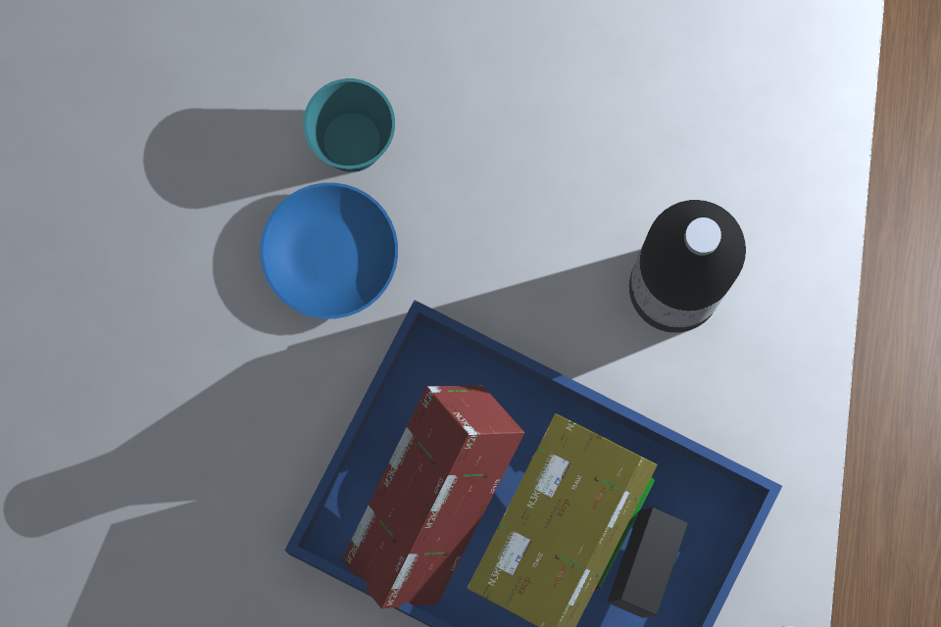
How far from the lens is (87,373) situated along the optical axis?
2795 millimetres

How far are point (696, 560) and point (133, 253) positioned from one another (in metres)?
0.608

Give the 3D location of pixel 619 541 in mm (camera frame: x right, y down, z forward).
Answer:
(136, 208, 2695)

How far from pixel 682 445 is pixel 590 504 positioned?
124 mm

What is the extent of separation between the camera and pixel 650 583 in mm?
2694

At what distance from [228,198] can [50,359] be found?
22.8 cm

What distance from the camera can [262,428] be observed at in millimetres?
2790

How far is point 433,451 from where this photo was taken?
2.627 meters

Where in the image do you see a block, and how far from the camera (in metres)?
(647, 562), 2.697 metres

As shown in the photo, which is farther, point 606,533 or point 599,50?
point 599,50

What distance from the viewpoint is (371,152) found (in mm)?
2822

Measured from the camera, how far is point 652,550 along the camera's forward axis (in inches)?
106.32

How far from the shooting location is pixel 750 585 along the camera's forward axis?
2.774 m

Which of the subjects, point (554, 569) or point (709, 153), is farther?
point (709, 153)

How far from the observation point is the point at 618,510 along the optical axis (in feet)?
8.681

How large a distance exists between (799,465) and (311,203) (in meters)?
0.525

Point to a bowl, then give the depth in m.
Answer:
[328, 250], 2.809 m

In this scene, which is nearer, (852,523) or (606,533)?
(606,533)

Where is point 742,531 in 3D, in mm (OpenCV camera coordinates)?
(256, 205, 2778)
